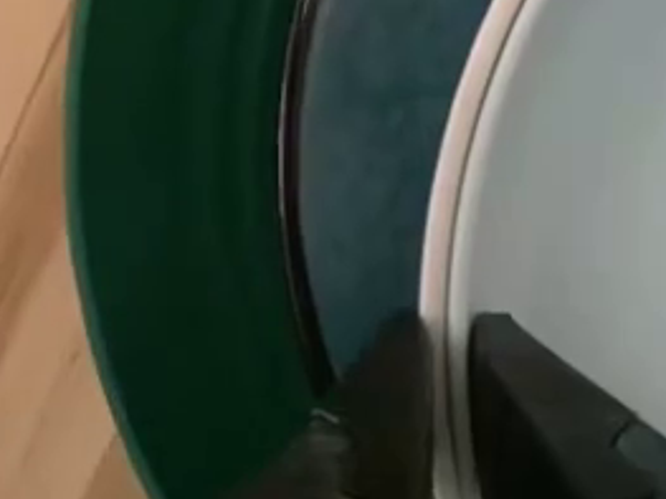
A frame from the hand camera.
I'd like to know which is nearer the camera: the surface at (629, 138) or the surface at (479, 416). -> the surface at (479, 416)
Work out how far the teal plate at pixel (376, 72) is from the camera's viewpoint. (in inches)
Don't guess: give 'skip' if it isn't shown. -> 5.3in
